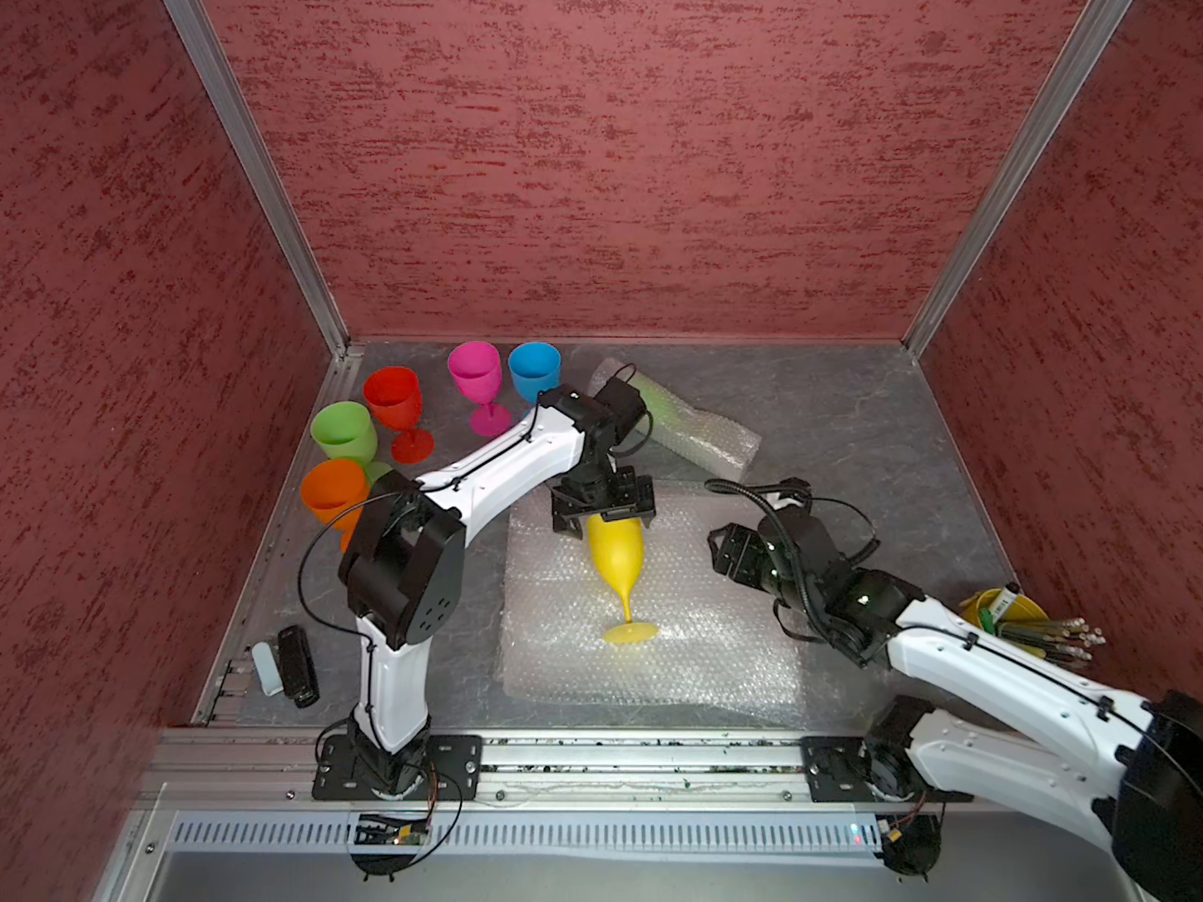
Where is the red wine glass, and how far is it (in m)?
(393, 398), 0.915 m
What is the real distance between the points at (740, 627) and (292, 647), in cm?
61.7
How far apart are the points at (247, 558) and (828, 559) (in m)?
0.890
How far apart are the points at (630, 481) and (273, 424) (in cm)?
64.8
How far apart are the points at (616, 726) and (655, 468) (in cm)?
40.5
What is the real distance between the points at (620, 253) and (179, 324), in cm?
68.1
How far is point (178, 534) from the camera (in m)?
0.794
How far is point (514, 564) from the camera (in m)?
0.890
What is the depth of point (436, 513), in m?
0.497
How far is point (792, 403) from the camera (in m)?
1.143
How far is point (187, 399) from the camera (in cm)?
81.2
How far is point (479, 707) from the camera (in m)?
0.803
